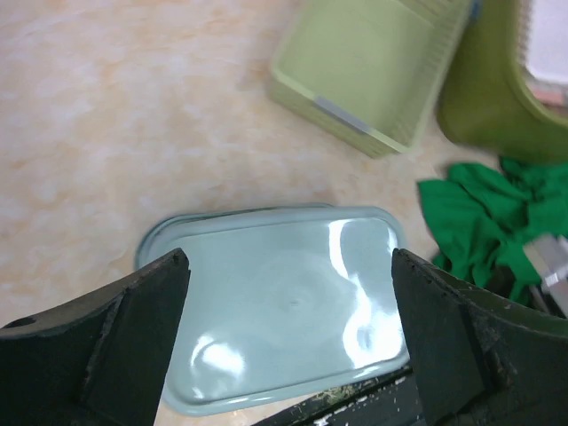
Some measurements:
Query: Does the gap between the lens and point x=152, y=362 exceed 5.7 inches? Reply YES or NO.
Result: NO.
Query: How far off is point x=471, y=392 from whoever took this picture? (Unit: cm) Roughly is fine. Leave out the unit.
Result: 8
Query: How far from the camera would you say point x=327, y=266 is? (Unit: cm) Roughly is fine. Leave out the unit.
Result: 30
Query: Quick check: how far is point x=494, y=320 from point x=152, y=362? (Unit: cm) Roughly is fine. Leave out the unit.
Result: 10
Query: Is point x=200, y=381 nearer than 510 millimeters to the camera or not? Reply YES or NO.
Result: YES.
